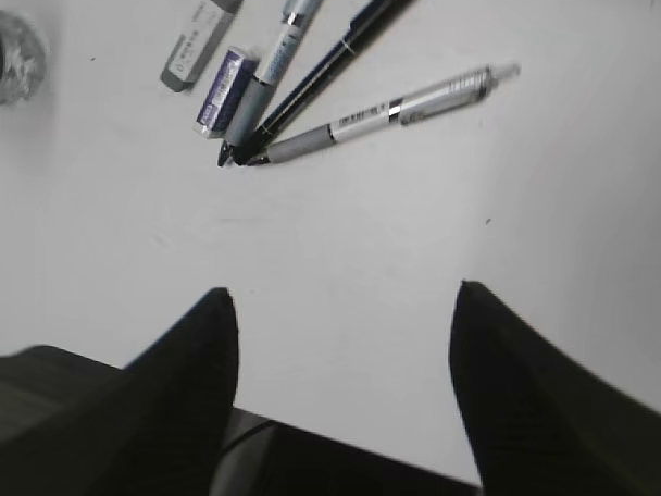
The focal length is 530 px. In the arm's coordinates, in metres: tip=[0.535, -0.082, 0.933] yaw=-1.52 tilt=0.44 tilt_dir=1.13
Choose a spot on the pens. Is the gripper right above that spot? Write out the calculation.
Pens: at (370, 111)
Going straight down, the gripper lands at: (458, 202)
Gap right in the picture ~ -0.047 m
Gap up in the picture ~ 0.043 m
Picture right, in the arm's axes = (cos(yaw), sin(yaw)) = (cos(-1.52), sin(-1.52)) = (0.051, -0.999)
Picture up, in the arm's axes = (-sin(yaw), cos(yaw)) = (0.999, 0.051)
Move = gap right * picture right + gap up * picture up = -0.047 * (0.051, -0.999) + 0.043 * (0.999, 0.051) = (0.041, 0.049) m
Goal = tip + move = (0.535, -0.082) + (0.041, 0.049) = (0.576, -0.033) m
Length of the move = sqrt(0.041**2 + 0.049**2) = 0.064 m
Lined up (within 0.02 m)? 0.064 >= 0.02, so no
